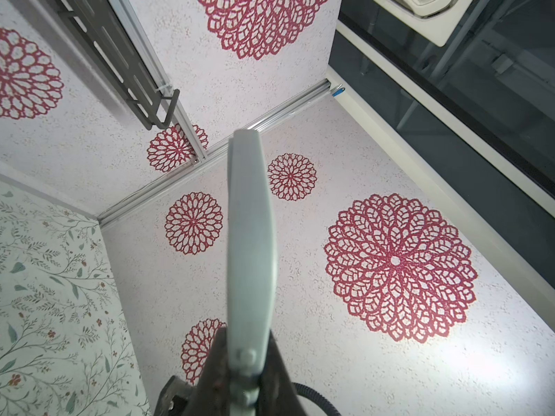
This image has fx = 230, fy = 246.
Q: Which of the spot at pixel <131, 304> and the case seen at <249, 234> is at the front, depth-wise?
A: case seen at <249, 234>
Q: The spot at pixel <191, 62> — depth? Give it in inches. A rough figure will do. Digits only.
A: 21
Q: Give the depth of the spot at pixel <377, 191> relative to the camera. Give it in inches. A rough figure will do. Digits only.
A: 31
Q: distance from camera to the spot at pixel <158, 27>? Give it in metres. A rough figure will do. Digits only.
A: 0.45
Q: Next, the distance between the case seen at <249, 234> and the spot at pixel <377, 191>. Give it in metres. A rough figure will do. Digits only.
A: 0.79
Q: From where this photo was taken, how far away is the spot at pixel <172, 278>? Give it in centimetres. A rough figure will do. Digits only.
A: 71
